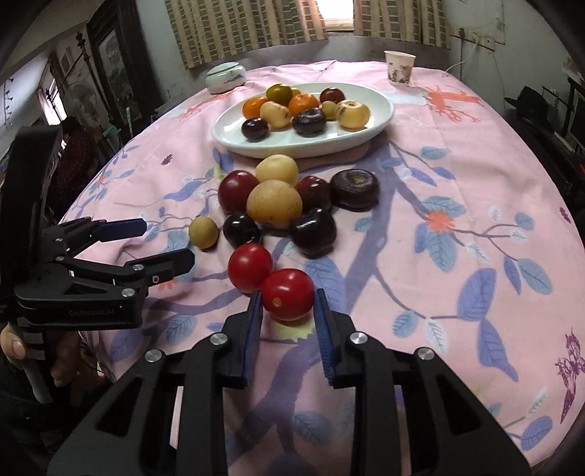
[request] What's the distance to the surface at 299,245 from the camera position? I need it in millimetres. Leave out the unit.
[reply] 156
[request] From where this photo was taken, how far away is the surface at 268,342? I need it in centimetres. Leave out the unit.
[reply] 11.8
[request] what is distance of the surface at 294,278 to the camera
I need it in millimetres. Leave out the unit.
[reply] 119
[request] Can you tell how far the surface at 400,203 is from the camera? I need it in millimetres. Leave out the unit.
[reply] 177
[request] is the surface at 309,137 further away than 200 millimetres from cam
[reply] Yes.
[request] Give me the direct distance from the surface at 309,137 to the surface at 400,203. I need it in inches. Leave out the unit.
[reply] 5.7
